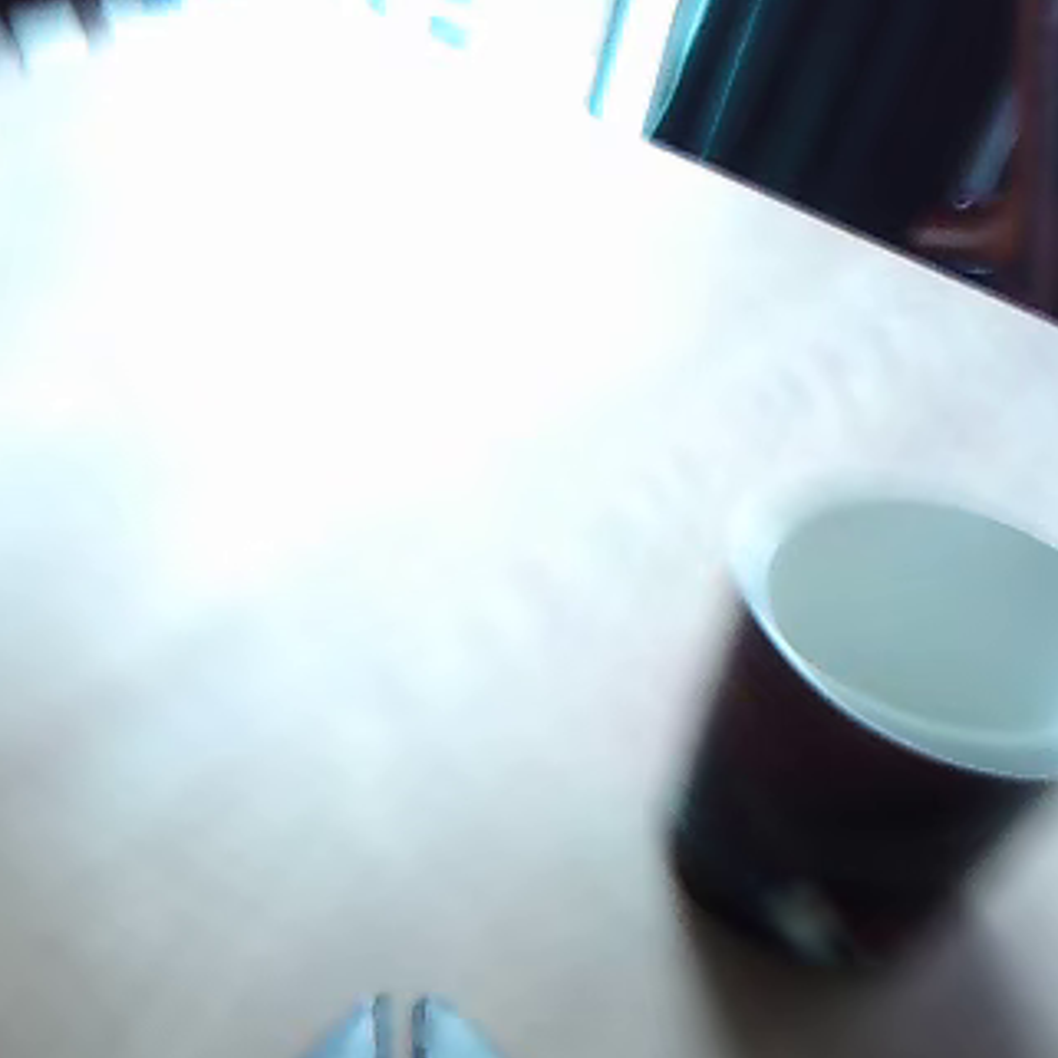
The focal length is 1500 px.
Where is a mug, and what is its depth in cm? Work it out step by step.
Location: (931, 667)
Opposite edges: (882, 949), (975, 510)
Size in the image = √((975 - 882)² + (949 - 510)²) = 449 px
Real size ≈ 9.7 cm
Depth = focal length × real size / size in the image = 1500 × 9.7 / 449 = 32.4 cm
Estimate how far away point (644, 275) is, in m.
0.536
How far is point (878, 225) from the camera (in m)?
1.196
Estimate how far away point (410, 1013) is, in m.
0.316
